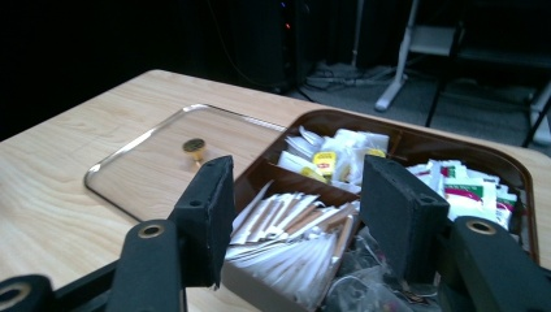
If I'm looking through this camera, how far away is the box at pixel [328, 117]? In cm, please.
39.2 cm
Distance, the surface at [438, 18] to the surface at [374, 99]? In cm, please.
61.6 cm
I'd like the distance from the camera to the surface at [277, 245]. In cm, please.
25.2 cm
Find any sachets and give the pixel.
[332, 152]
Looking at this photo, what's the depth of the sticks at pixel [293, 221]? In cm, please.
27.7 cm
